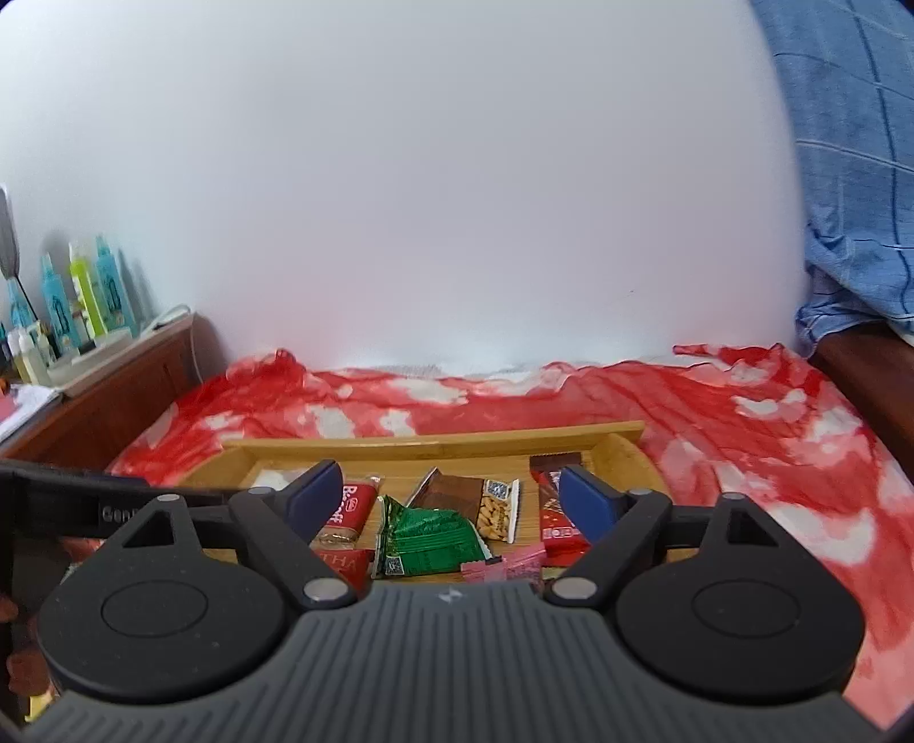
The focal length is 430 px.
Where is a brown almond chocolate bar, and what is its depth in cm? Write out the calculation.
Location: (474, 503)
Endpoints: (411, 496), (517, 512)
Apparent size = √((517 − 411)² + (512 − 496)²) = 107 px
Actual size ≈ 7.1 cm
Depth = focal length × actual size ÷ apparent size = 430 × 7.1 ÷ 107 = 28.5 cm
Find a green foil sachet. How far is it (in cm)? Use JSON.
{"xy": [429, 543], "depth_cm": 22.6}
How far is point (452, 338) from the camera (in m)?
0.589
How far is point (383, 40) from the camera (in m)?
0.432
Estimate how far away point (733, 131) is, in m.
0.384
